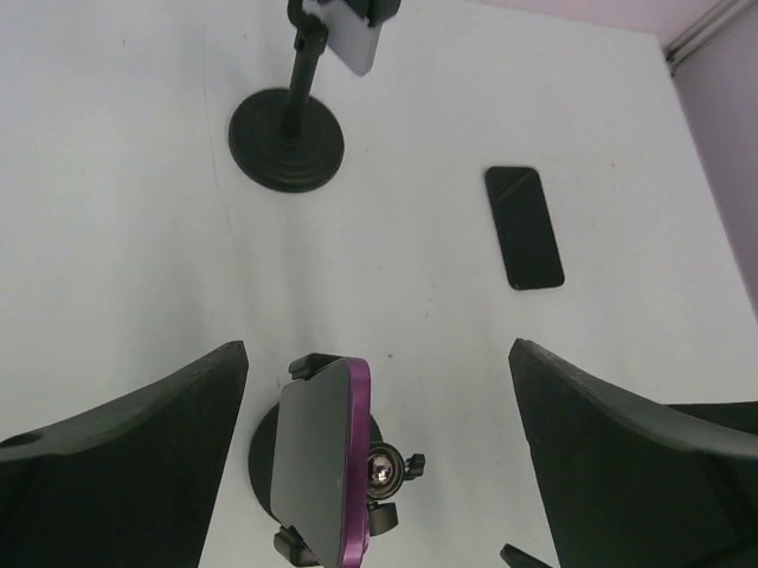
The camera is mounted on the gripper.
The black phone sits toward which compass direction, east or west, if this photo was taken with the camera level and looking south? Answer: west
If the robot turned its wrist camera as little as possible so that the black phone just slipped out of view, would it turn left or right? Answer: left
